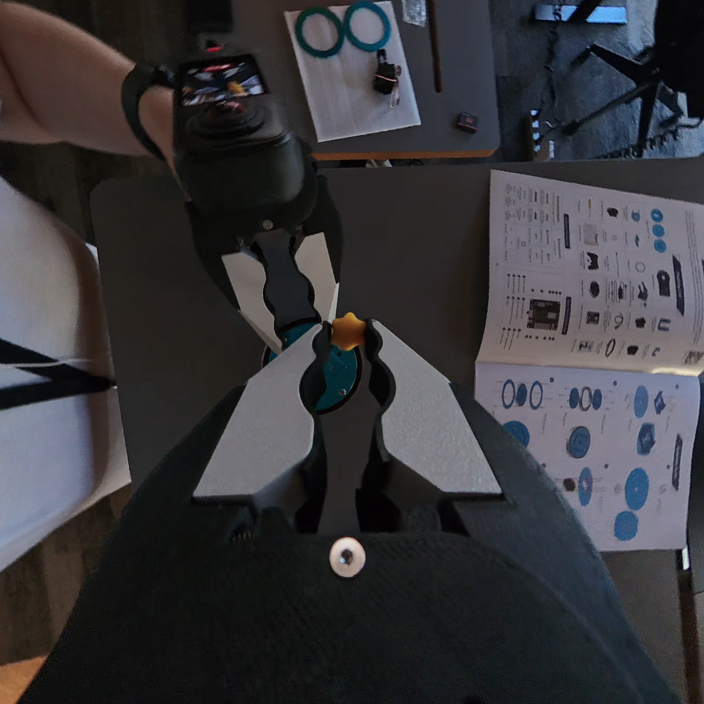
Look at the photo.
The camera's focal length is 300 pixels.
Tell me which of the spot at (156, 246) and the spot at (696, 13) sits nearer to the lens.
spot at (156, 246)
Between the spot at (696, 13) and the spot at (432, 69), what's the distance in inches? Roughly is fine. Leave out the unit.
37
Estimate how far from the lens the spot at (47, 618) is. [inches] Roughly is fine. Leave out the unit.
52
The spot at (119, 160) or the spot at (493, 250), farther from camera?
spot at (119, 160)
